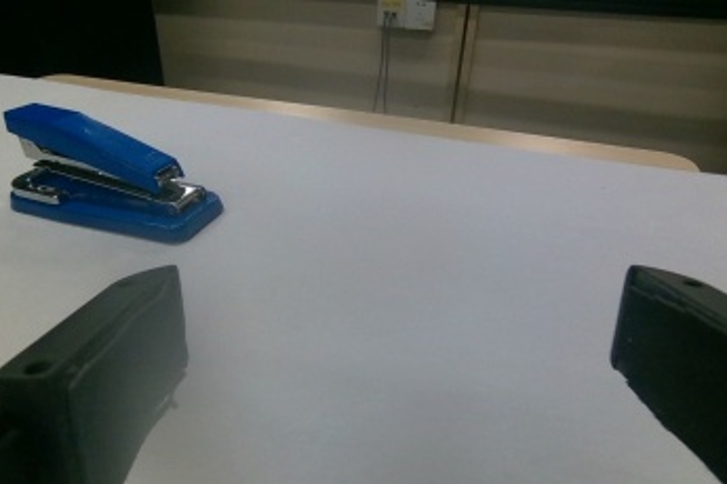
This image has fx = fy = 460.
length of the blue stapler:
12.0 centimetres.
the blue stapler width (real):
5.9 centimetres.
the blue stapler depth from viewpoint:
27.2 centimetres.
